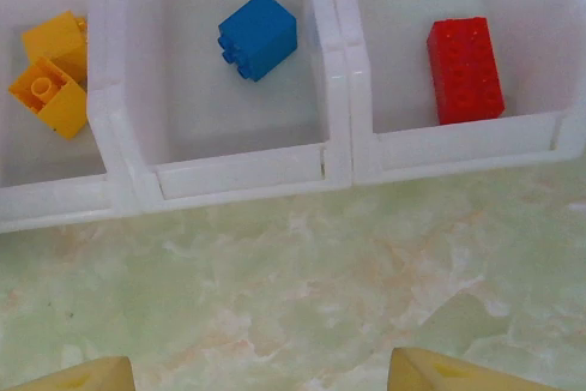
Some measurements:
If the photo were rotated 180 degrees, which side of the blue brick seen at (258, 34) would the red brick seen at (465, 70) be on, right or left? left
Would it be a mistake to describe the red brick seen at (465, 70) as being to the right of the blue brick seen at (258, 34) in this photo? no
